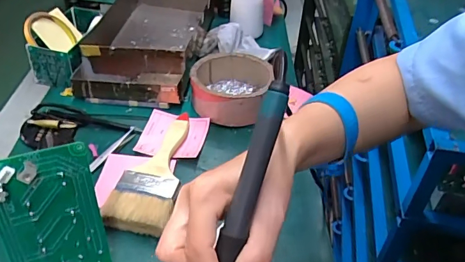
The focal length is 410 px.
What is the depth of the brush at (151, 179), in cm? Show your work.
Edges: (184, 112), (125, 230)
True size across the view ≈ 16.2 cm
Size in pixels = √((184 - 125)² + (230 - 112)²) = 132 px
Depth = focal length × true size / size in pixels = 410 × 16.2 / 132 = 50.3 cm
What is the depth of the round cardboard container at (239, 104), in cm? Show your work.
Edges: (189, 77), (273, 77)
True size across the view ≈ 12.5 cm
Size in pixels = 273 - 189 = 84 px
Depth = focal length × true size / size in pixels = 410 × 12.5 / 84 = 61.0 cm
